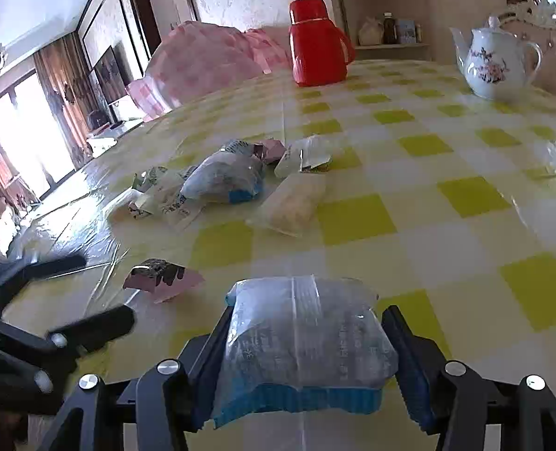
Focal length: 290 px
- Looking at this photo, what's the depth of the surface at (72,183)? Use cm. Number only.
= 61.0
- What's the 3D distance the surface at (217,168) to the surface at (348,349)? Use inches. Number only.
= 9.2
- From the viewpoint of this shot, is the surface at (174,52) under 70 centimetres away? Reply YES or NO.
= NO.
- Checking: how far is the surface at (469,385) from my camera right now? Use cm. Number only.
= 5.5
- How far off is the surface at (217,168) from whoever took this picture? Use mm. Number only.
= 279
